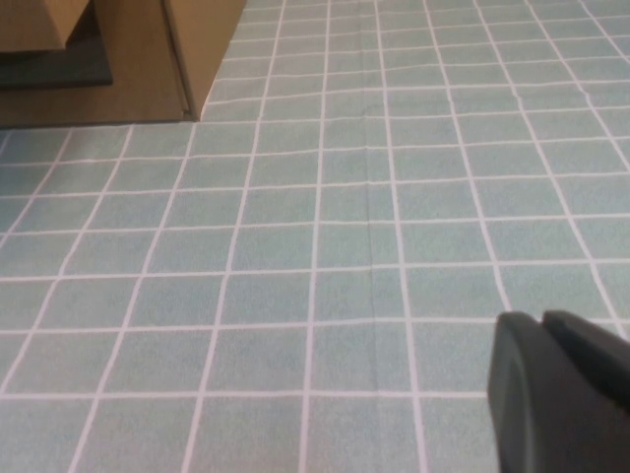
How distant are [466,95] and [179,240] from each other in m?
0.25

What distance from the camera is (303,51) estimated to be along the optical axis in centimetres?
53.8

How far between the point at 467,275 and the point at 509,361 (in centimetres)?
22.1

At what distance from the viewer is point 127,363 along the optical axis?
0.929 feet

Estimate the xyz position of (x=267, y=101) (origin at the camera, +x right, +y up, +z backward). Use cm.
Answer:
(-3.2, 11.2, -47.0)

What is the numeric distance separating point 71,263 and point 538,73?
370 mm

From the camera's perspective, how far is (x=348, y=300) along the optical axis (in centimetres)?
30.2

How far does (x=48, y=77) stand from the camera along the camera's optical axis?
0.44 metres

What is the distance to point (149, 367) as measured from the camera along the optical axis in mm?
280

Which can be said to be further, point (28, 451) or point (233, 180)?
point (233, 180)

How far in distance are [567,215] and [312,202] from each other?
0.15m

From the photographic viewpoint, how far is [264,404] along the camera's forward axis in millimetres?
259

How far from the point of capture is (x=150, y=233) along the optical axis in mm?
356

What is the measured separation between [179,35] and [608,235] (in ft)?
0.98

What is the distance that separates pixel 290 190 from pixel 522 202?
139 mm

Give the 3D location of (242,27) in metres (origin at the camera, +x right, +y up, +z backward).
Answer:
(-0.064, 0.215, -0.594)

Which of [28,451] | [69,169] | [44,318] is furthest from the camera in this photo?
[69,169]

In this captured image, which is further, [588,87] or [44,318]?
[588,87]

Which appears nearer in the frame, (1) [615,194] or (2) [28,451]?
(2) [28,451]

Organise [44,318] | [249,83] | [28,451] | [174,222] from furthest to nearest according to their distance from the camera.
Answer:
[249,83] → [174,222] → [44,318] → [28,451]

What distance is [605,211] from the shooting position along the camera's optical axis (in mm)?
338

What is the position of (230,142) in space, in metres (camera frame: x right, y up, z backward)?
(-0.055, 0.073, -0.428)

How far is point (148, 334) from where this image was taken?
296 mm
